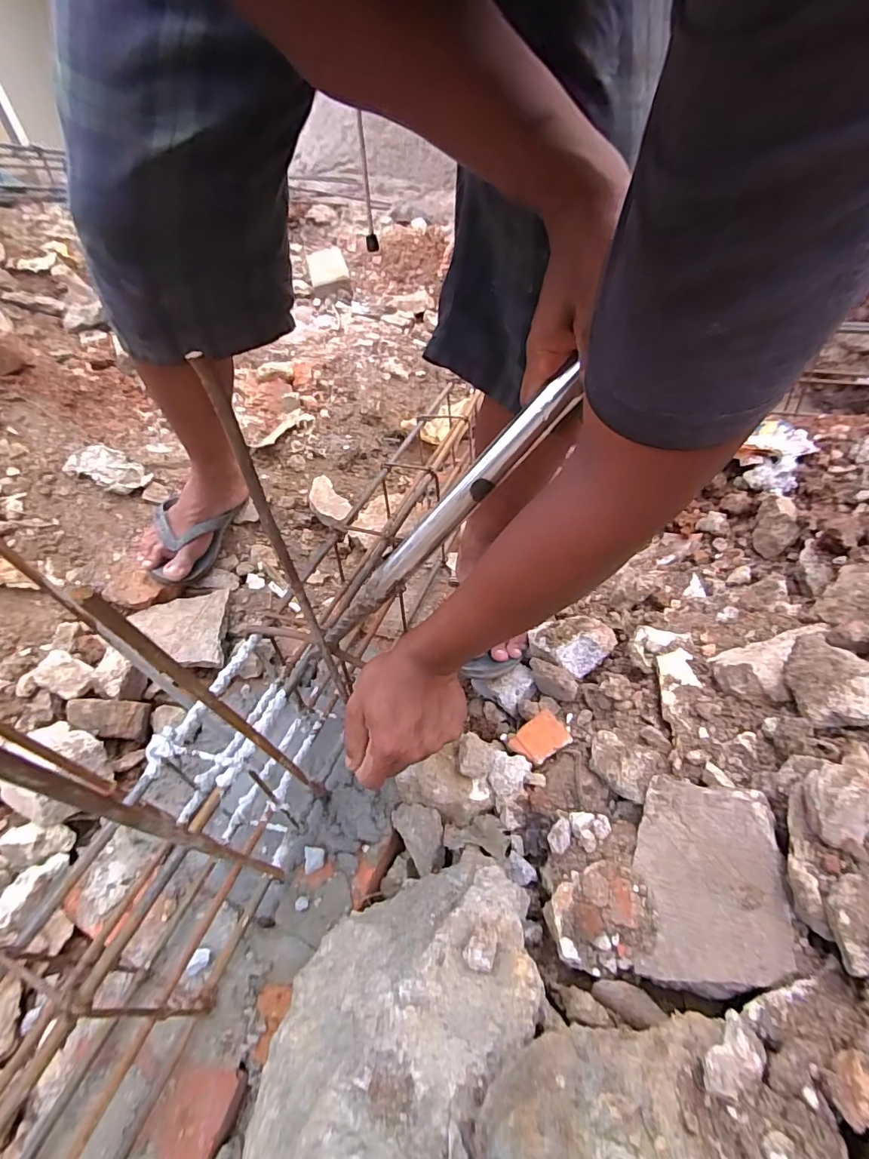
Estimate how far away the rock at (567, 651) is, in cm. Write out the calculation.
Opposite edges: (528, 647), (615, 647)
True size ≈ 10.5 cm
Size in pixels = 615 − 528 = 87 px
Focal length ≈ 490 px
Distance = focal length × true size / size in pixels = 490 × 10.5 / 87 = 59.1 cm
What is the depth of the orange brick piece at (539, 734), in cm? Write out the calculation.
Opposite edges: (517, 754), (559, 719)
True size ≈ 6.2 cm
Size in pixels = √((559 − 517)² + (754 − 719)²) = 55 px
Distance = focal length × true size / size in pixels = 490 × 6.2 / 55 = 55.2 cm
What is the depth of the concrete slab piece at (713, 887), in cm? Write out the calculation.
Opposite edges: (716, 788), (716, 999)
True size ≈ 16.1 cm
Size in pixels = 999 − 788 = 211 px
Distance = focal length × true size / size in pixels = 490 × 16.1 / 211 = 37.4 cm
